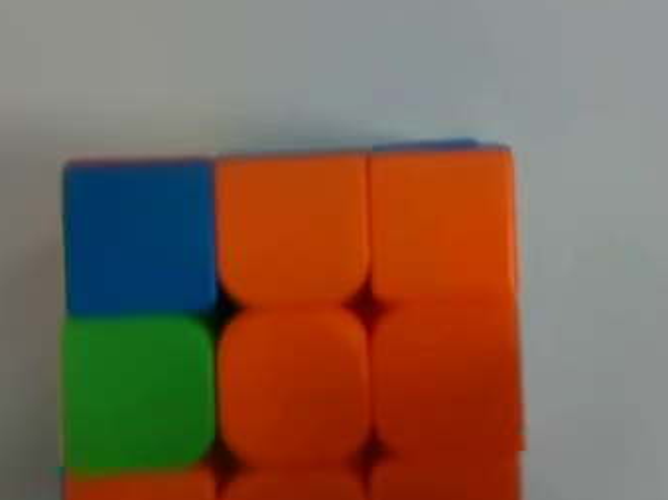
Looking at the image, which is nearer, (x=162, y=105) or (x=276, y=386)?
(x=276, y=386)

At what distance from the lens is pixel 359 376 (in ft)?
0.48

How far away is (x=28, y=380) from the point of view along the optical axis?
0.653 feet

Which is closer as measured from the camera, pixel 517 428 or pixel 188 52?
pixel 517 428

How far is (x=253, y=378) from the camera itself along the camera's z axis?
145 millimetres

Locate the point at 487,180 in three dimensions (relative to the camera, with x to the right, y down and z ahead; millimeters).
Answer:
(19, -8, 144)

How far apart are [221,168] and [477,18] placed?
7.2 centimetres

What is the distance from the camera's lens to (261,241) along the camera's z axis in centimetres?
14.5

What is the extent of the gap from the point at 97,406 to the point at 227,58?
7.4 cm

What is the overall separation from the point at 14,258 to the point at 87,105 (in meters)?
0.03

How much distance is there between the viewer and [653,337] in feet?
0.66

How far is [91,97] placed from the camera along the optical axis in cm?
19.7

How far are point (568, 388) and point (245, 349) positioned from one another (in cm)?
7.7

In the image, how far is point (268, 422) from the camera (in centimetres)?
14.5

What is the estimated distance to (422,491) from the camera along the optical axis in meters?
0.14

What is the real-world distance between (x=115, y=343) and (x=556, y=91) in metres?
0.09

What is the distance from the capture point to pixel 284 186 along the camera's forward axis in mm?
144

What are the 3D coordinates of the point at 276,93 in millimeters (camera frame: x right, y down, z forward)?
(-9, -26, 198)

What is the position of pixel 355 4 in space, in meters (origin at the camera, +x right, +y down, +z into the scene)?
(0.004, -0.041, 0.198)

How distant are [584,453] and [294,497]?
7.4cm

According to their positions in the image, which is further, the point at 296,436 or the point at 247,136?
the point at 247,136
